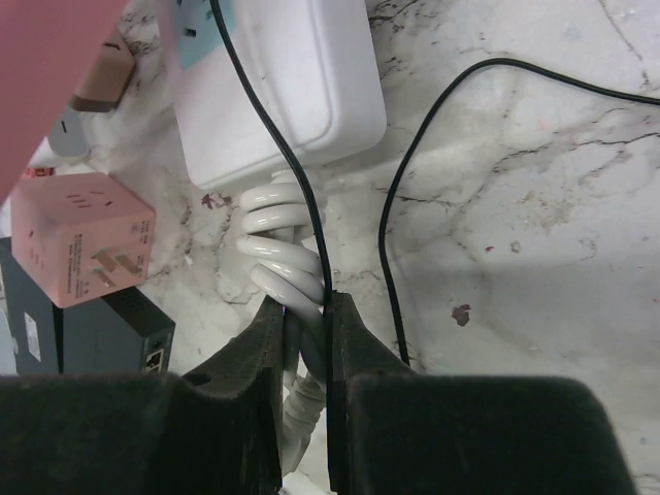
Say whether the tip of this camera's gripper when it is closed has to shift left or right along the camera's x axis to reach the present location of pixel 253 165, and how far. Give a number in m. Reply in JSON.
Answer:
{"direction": "left", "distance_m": 0.022}

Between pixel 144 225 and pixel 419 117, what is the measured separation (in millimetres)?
191

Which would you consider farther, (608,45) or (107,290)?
(107,290)

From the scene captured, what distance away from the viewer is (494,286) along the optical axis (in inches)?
6.12

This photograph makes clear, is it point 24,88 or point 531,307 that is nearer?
point 24,88

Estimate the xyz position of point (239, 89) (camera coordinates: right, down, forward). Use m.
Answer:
(-0.032, -0.055, 0.138)

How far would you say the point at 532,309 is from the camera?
0.150 meters

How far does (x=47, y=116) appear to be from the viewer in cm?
11.6

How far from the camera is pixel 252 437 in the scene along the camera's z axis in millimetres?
62

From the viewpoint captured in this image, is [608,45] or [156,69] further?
[156,69]

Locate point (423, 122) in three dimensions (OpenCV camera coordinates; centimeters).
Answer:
(3.5, -4.9, 15.5)

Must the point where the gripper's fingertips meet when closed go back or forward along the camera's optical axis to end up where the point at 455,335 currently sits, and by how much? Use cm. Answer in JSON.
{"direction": "forward", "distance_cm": 2.0}

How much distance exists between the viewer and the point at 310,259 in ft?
0.431

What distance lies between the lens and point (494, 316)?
0.158 meters

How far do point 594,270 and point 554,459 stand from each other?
12.8 cm

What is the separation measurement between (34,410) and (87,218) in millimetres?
233

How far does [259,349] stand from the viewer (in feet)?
0.306

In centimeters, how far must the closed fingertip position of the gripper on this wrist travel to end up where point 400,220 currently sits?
5.2

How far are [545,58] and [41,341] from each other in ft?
1.419

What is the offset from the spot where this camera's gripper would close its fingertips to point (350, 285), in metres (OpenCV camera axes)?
(0.014, -0.003, 0.044)

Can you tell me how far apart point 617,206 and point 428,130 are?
0.226 ft

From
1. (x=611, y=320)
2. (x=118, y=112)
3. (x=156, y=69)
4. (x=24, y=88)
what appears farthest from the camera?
(x=118, y=112)

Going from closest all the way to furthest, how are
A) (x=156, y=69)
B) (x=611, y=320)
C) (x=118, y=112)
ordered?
(x=611, y=320), (x=156, y=69), (x=118, y=112)

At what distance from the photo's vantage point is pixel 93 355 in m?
0.309

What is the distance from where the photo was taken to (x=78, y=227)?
0.224 m

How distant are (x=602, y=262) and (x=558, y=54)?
69 mm

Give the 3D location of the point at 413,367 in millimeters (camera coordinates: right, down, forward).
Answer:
(36, 54, 184)
